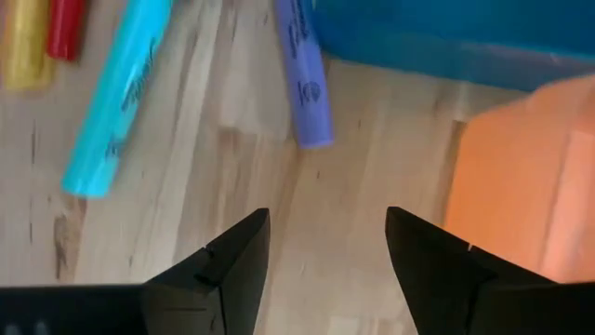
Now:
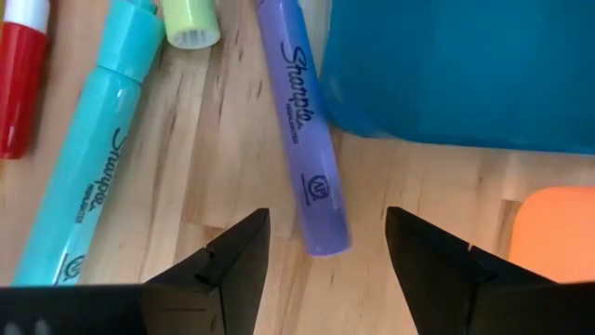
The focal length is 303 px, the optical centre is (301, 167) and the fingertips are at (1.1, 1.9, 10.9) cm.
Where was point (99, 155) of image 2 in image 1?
[138, 58]
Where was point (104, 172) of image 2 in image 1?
[142, 72]
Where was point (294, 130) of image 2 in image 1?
[293, 47]
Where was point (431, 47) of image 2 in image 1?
out of view
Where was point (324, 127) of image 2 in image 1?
[317, 47]
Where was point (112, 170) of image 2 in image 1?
[148, 72]
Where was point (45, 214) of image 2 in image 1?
[96, 104]
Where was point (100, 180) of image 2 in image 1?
[140, 78]
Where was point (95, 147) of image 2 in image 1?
[136, 51]
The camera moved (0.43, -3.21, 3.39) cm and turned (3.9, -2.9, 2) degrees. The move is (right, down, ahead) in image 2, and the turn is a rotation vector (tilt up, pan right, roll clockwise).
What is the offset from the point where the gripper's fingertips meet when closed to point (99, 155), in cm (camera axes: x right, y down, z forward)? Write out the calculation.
In image 1: (138, 58)
Lens distortion: small
Corrected for the turn = (138, 58) rotated by (-3.9, 2.9, -2) degrees = (157, 88)
Disparity in y = 88 - 155 = -67 px
Pixels from centre = 88 - 167 = -79 px
Depth = (focal length · move down - pixels from centre · move ahead) / disparity = (303 · (-3.21) - (-79) · 3.39) / (-67) = (-972.63 - (-267.81)) / (-67) = -704.82 / (-67) = 10.5 cm
Right of the camera = (x - centre x) · depth / focal length = (99 - 301) · 10.5 / 303 = -7.0 cm
Down from the camera = (y - centre y) · depth / focal length = (155 - 167) · 10.5 / 303 = -0.4 cm
Offset = (right, down, depth) - fingertips = (-7.0, -0.4, 10.5) - (1.1, 1.9, 10.9) = (-8.1, -2.3, -0.4) cm
Is that point where the fingertips would close? no
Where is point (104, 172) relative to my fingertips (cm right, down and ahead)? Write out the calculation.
In image 1: (142, 72)
Lens distortion: small
Corrected for the turn = (142, 72) rotated by (-3.9, 2.9, -2) degrees = (161, 101)
Disparity in y = 101 - 172 = -71 px
Pixels from centre = 101 - 167 = -66 px
Depth = (focal length · move down - pixels from centre · move ahead) / disparity = (303 · (-3.21) - (-66) · 3.39) / (-71) = (-972.63 - (-223.74)) / (-71) = -748.89 / (-71) = 10.5 cm
Right of the camera = (x - centre x) · depth / focal length = (104 - 301) · 10.5 / 303 = -6.8 cm
Down from the camera = (y - centre y) · depth / focal length = (172 - 167) · 10.5 / 303 = 0.2 cm
Offset = (right, down, depth) - fingertips = (-6.8, 0.2, 10.5) - (1.1, 1.9, 10.9) = (-7.9, -1.7, -0.4) cm
Is that point where the fingertips would close? no
